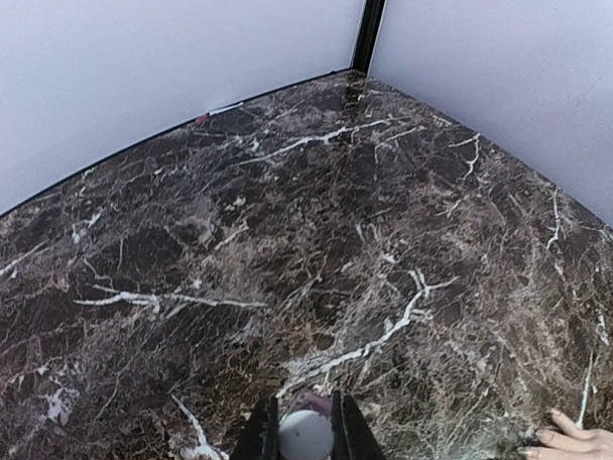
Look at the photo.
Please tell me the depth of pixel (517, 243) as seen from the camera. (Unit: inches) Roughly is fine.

roughly 15 inches

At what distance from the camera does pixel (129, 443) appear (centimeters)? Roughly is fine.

roughly 19 centimeters

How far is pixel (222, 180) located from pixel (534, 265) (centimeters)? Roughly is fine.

roughly 39 centimeters

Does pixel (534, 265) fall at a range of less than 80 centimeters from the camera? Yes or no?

yes

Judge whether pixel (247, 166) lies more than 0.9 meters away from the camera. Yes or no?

no

